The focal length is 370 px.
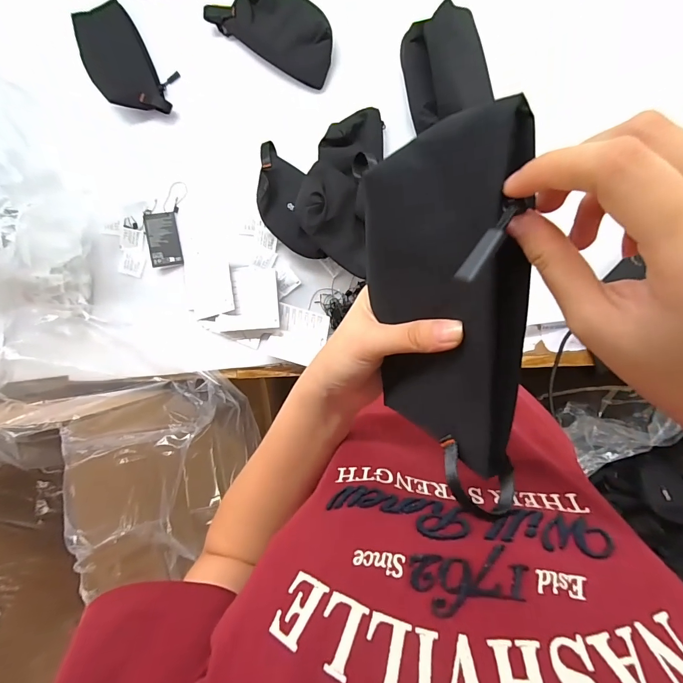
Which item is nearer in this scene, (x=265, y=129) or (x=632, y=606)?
(x=632, y=606)

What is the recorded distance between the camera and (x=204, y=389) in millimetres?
629

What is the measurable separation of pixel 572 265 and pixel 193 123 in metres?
0.691

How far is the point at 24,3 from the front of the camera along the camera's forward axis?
2.065 ft

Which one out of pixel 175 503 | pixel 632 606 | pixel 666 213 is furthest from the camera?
pixel 175 503

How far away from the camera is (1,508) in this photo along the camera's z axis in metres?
0.855

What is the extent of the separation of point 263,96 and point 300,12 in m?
0.128

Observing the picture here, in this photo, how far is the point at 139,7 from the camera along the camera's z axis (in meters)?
0.634

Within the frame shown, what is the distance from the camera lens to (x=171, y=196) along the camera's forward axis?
637 millimetres

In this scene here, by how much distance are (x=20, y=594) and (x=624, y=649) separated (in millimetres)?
1033

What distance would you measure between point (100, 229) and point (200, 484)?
47.2cm

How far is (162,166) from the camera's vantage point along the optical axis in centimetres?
63.8

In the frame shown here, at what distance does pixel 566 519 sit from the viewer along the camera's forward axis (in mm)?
206

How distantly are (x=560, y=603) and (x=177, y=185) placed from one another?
721mm

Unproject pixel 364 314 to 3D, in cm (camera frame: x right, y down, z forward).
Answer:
(1.5, -1.8, 23.8)

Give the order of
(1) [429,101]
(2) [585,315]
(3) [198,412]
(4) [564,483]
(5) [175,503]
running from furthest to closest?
(3) [198,412] → (5) [175,503] → (1) [429,101] → (4) [564,483] → (2) [585,315]

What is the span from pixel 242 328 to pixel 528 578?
1.668ft

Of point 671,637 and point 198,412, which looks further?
point 198,412

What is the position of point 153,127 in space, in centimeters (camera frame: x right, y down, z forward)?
(-32.6, -37.4, 64.0)

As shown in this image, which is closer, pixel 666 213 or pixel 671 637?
pixel 666 213

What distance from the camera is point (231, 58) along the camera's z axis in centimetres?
60.6

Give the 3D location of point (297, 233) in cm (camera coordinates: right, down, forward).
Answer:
(-6.5, -16.2, 54.7)

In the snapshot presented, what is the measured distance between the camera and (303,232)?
54.3cm
